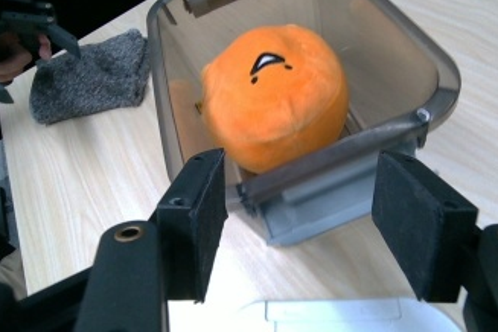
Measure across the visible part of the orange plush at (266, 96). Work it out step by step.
Real span ≈ 11.2 cm
Opposite edges: (205, 123), (339, 66)
Span in the image = √((339 − 205)² + (123 − 66)²) = 146 px
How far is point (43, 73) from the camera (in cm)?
44.9
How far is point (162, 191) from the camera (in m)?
0.34
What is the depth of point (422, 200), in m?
0.08
